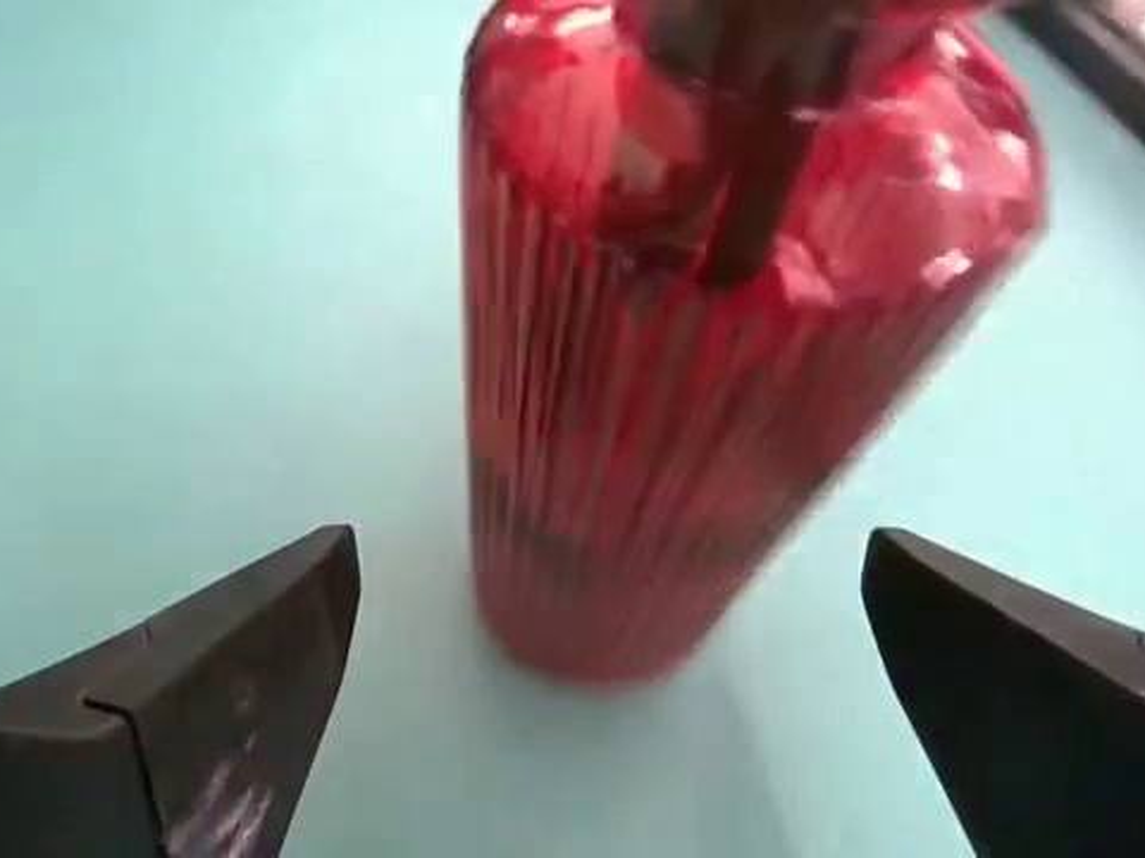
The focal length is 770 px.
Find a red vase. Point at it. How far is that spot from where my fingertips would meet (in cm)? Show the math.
Where the fingertips would meet: pixel (622, 565), depth ≈ 10.9 cm
Red vase: pixel (754, 165), depth ≈ 6.5 cm
Ahead = object depth - fingertip depth = 6.5 - 10.9 = -4.4 cm
Right of the fingertips ≈ 0.7 cm
Down from the fingertips ≈ -4.1 cm
Straight-line distance = √(ahead² + right² + down²) = √((-4.4)² + 0.7² + (-4.1)²) = 6.1 cm
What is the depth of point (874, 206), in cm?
6.8
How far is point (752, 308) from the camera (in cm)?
6.9
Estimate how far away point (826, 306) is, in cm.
6.8
